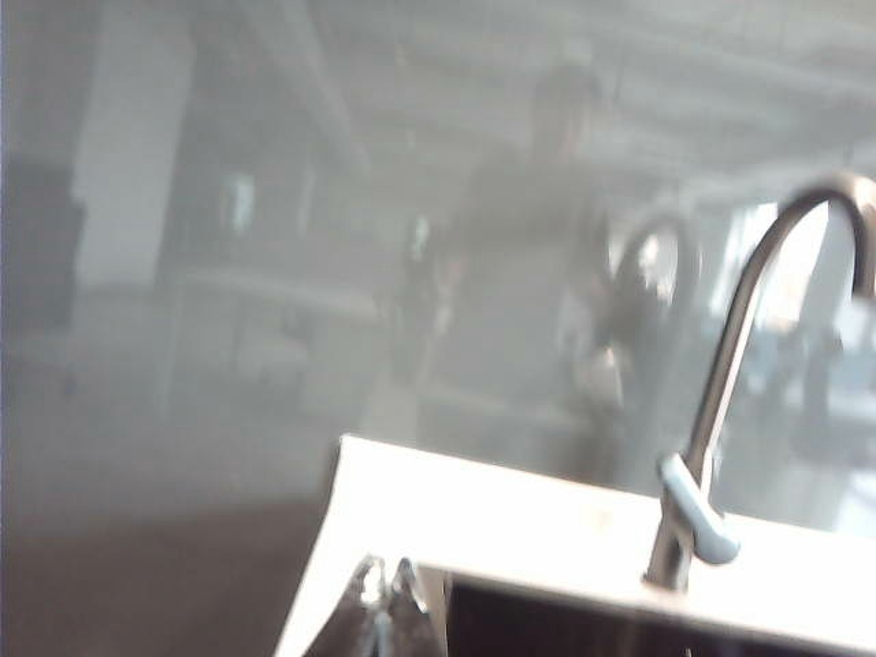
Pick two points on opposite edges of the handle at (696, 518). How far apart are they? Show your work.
Physical size ~ 9.9 cm
Edges: (659, 464), (727, 562)
Size in pixels = sqrt((727 - 659)**2 + (562 - 464)**2) = 119 px
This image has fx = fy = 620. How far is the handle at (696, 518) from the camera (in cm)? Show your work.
Depth = focal length * physical size / size in pixels = 620 * 9.9 / 119 = 51.6 cm
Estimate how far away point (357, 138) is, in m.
0.624
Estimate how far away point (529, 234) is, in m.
0.646
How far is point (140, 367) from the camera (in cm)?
63.1
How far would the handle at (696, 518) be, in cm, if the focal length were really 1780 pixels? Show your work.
Depth = focal length * physical size / size in pixels = 1780 * 9.9 / 119 = 148.1 cm
